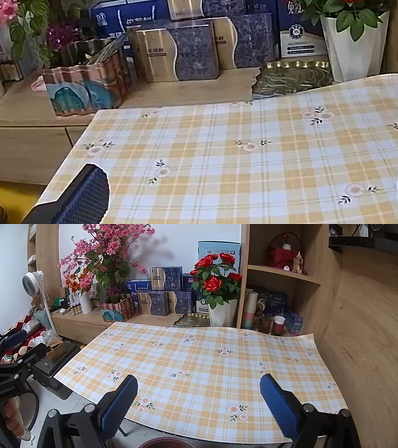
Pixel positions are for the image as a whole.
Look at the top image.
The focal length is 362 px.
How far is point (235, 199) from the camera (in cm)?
53.5
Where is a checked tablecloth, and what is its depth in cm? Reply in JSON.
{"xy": [312, 159], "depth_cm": 61.1}
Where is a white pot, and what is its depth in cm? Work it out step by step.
Position in the image: (357, 51)
Edges: (328, 50), (384, 45)
Size in pixels = √((384 - 328)² + (50 - 45)²) = 56 px
Real size ≈ 14.2 cm
Depth = focal length · real size / size in pixels = 362 · 14.2 / 56 = 91.8 cm
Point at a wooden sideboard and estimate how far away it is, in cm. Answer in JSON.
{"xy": [19, 118], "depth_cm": 92.1}
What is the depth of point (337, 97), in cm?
80.5
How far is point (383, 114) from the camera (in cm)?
71.3
